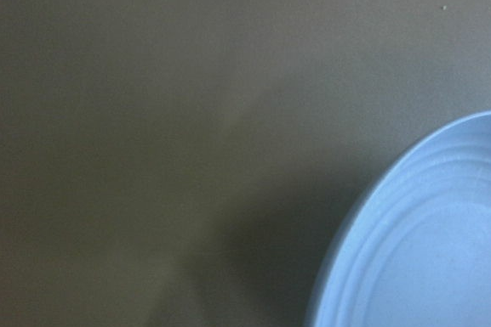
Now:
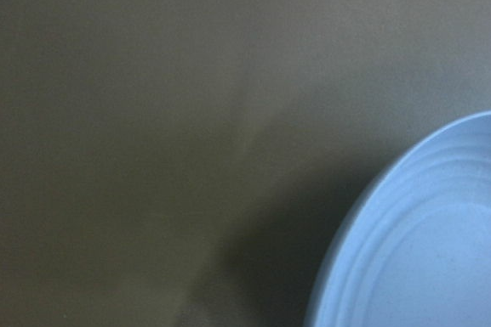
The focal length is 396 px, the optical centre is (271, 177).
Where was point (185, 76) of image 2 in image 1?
[227, 130]
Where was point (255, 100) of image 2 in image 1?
[287, 150]
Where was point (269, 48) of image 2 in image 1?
[300, 104]
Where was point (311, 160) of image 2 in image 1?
[335, 201]
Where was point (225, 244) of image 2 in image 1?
[259, 277]
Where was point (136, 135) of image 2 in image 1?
[185, 184]
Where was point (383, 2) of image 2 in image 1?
[400, 59]
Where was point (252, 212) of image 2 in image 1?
[282, 249]
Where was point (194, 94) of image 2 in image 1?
[235, 146]
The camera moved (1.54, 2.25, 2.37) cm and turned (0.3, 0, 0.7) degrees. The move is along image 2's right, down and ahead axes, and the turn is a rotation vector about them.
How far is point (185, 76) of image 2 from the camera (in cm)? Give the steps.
In image 1: (227, 130)
Lens distortion: small
Corrected for the turn = (227, 130) rotated by (-0.3, 0, -0.7) degrees = (226, 133)
Parallax in y = 133 - 76 = 57 px
Pixels from centre = 133 - 177 = -44 px
Depth = (focal length * move down - pixels from centre * move ahead) / parallax = (396 * 2.25 - (-44) * 2.37) / 57 = (891 - (-104.28)) / 57 = 995.28 / 57 = 17.5 cm
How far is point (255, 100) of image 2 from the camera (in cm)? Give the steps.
In image 1: (287, 150)
Lens distortion: small
Corrected for the turn = (287, 150) rotated by (-0.3, 0, -0.7) degrees = (287, 152)
Parallax in y = 152 - 100 = 52 px
Pixels from centre = 152 - 177 = -25 px
Depth = (focal length * move down - pixels from centre * move ahead) / parallax = (396 * 2.25 - (-25) * 2.37) / 52 = (891 - (-59.25)) / 52 = 950.25 / 52 = 18.3 cm
